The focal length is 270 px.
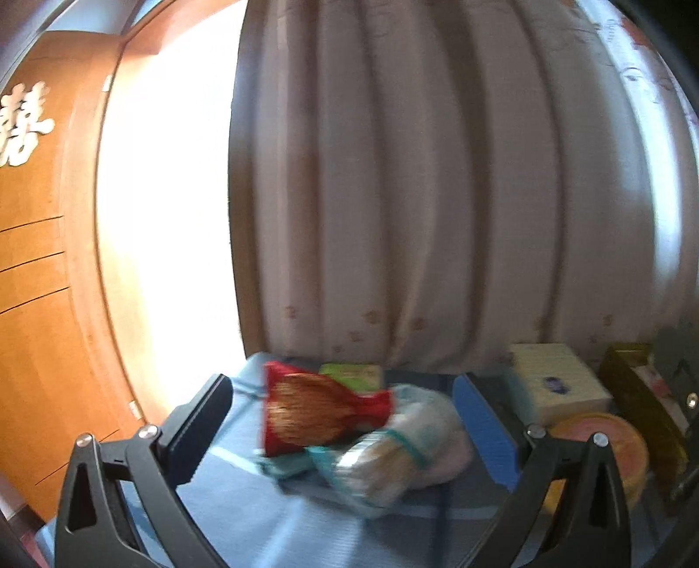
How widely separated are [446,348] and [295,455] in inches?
8.88

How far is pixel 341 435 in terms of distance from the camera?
0.193 metres

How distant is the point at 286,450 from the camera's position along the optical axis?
18.8 centimetres

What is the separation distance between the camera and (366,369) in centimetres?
29.7

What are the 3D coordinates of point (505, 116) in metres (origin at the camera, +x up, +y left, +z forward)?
(0.199, -0.178, 0.200)

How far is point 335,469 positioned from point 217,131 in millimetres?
588

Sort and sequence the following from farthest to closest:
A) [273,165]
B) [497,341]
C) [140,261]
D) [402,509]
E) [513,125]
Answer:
[140,261] > [273,165] > [497,341] > [513,125] > [402,509]

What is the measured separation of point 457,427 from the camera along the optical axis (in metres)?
0.178

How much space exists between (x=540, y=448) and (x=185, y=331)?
1054mm

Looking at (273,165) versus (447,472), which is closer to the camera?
(447,472)

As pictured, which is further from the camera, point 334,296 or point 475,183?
point 334,296

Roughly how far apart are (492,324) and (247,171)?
0.410 metres

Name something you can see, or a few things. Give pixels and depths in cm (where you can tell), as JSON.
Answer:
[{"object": "red snack bag", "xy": [315, 415], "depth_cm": 19.1}, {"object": "small green packet", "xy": [352, 374], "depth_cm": 28.9}, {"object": "wooden cabinet", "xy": [39, 284]}]

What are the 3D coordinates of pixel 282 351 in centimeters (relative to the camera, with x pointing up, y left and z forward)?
(-8.5, 9.7, 41.7)

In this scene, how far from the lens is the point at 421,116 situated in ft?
0.699

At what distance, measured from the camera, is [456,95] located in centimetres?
21.0

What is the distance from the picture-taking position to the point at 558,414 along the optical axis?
16.4 centimetres

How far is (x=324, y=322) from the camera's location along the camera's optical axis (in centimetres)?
34.1
